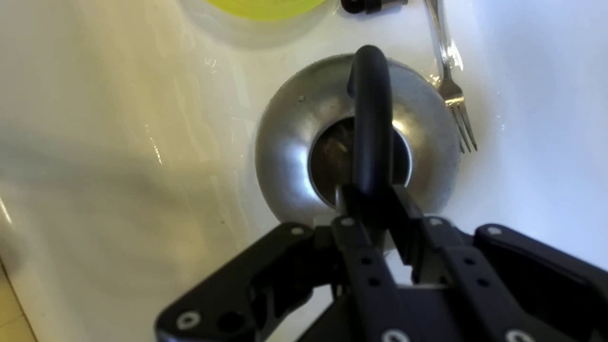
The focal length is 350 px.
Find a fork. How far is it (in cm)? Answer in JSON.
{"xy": [450, 91], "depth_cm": 35.6}
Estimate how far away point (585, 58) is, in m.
0.343
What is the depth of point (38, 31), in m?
0.312
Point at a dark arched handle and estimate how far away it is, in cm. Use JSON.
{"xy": [370, 93], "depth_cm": 15.6}
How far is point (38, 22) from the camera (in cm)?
31.5
